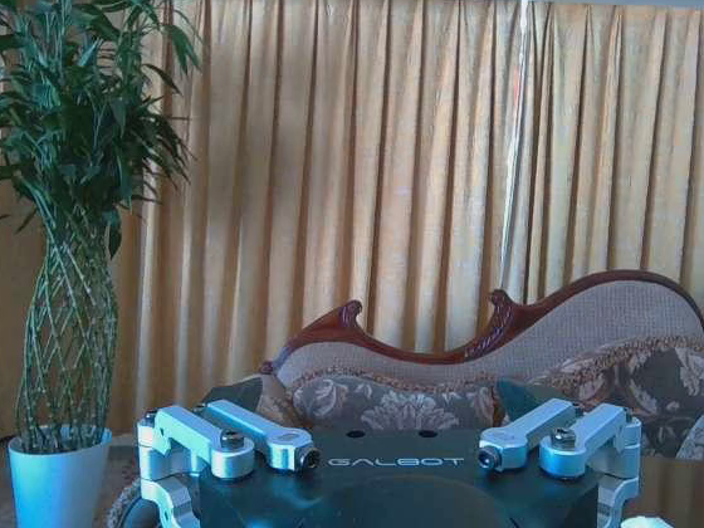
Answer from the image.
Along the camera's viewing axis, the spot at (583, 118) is 2.44 meters out.
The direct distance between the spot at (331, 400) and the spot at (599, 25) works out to 2.23 meters.
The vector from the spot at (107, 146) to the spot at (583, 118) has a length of 2.15 meters.
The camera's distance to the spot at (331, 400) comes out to 1.61 meters.
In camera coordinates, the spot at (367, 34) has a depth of 2.44 meters.
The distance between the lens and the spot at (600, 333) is 1.80 meters.
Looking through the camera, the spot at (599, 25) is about 2.44 meters away.
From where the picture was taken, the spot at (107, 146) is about 1.73 meters away.
